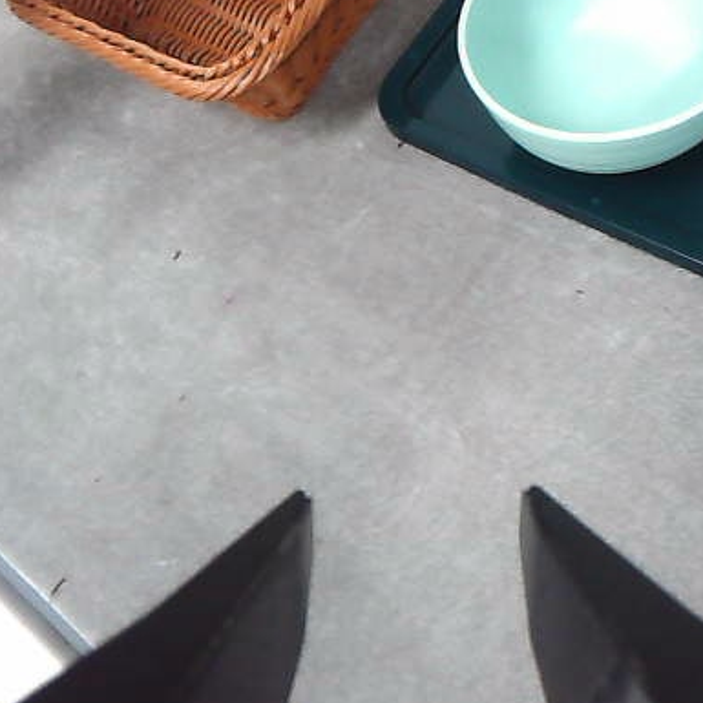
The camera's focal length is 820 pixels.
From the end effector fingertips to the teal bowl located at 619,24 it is 30.6cm.
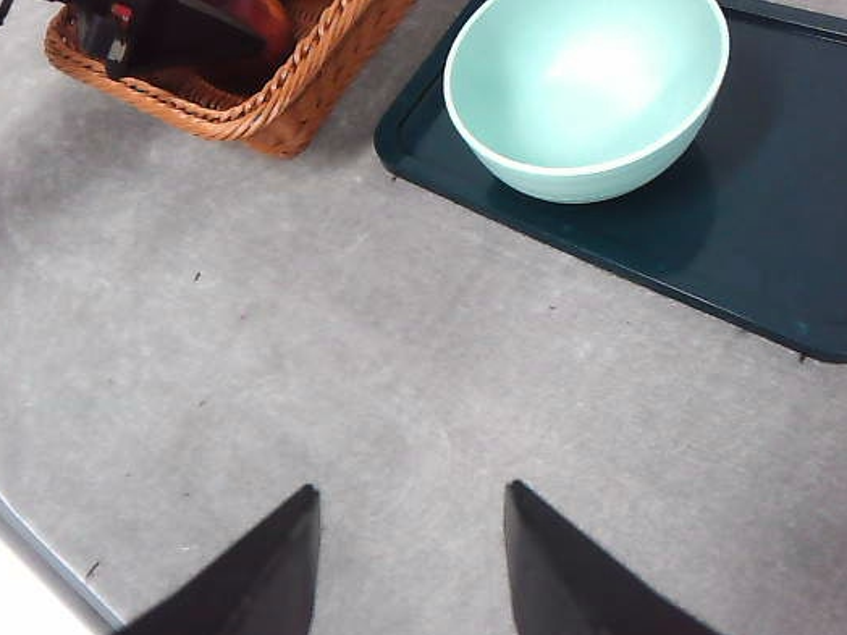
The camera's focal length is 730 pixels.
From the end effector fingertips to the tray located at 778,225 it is 26.4cm.
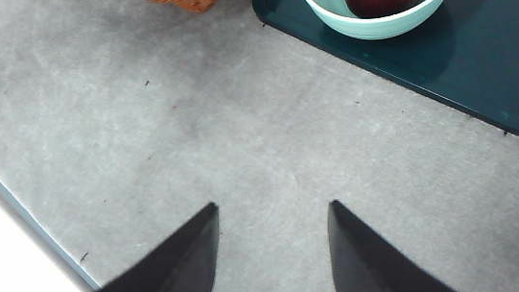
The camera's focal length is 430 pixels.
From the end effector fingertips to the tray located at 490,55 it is 26.3cm.
